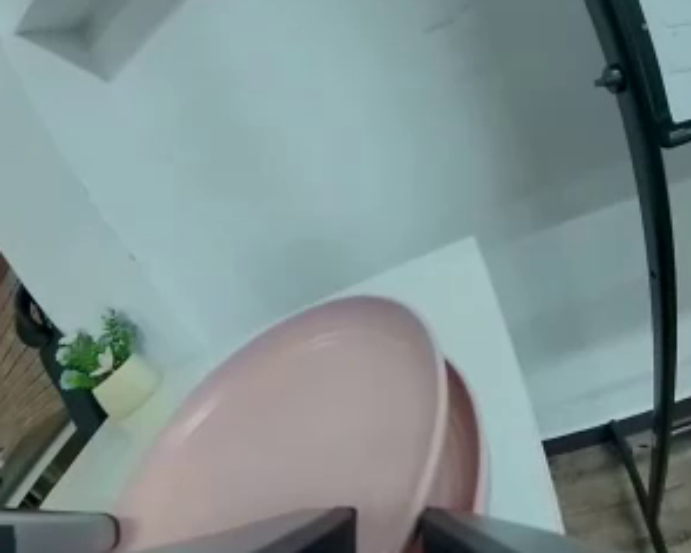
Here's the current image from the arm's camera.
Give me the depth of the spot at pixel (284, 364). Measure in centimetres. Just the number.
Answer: 23.0
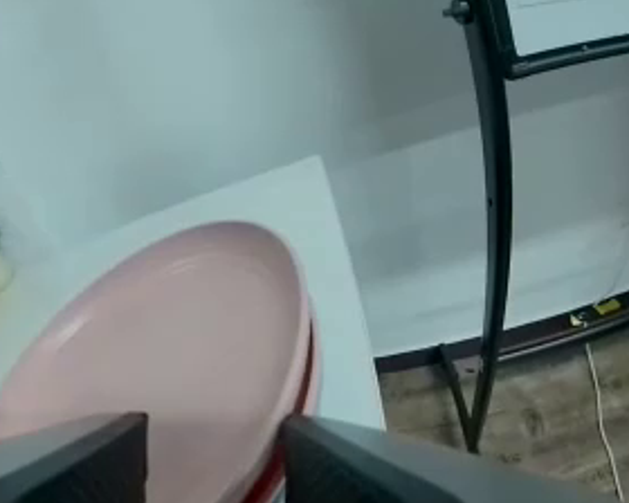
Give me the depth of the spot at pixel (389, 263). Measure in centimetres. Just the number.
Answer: 79.8
